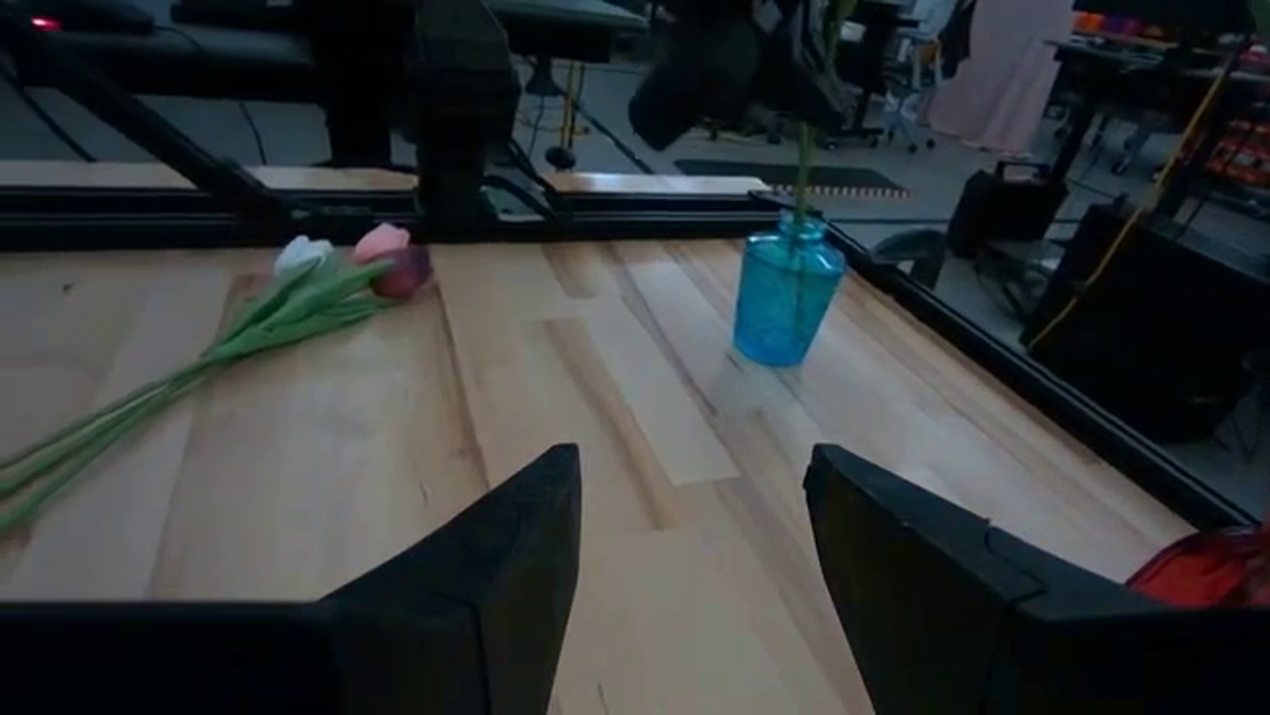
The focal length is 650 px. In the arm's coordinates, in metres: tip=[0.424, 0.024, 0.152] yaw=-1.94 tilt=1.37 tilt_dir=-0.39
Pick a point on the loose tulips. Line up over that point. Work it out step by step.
Loose tulips: pixel (298, 288)
Spot straight below the gripper: below the image
Gap right in the image ≈ -0.215 m
Gap up in the image ≈ 0.285 m
Image right, in the arm's axes = (cos(yaw), sin(yaw)) = (cos(-1.94), sin(-1.94)) = (-0.361, -0.933)
Image up, in the arm's axes = (-sin(yaw), cos(yaw)) = (0.933, -0.361)
Move = gap right * image right + gap up * image up = -0.215 * (-0.361, -0.933) + 0.285 * (0.933, -0.361) = (0.344, 0.098) m
Target = tip + move = (0.424, 0.024) + (0.344, 0.098) = (0.768, 0.122) m
Length of the move = sqrt(0.344^2 + 0.098^2) = 0.358 m
Lined up already (within 0.02 m)? 0.358 >= 0.02, so no
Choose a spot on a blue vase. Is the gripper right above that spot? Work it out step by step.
Blue vase: pixel (786, 298)
Spot straight below the gripper: below the image
Gap right in the image ≈ 0.098 m
Gap up in the image ≈ 0.304 m
Image right, in the arm's axes = (cos(yaw), sin(yaw)) = (cos(-1.94), sin(-1.94)) = (-0.361, -0.933)
Image up, in the arm's axes = (-sin(yaw), cos(yaw)) = (0.933, -0.361)
Move = gap right * image right + gap up * image up = 0.098 * (-0.361, -0.933) + 0.304 * (0.933, -0.361) = (0.248, -0.201) m
Target = tip + move = (0.424, 0.024) + (0.248, -0.201) = (0.672, -0.177) m
Length of the move = sqrt(0.248^2 + (-0.201)^2) = 0.319 m
Lined up (within 0.02 m)? 0.319 >= 0.02, so no
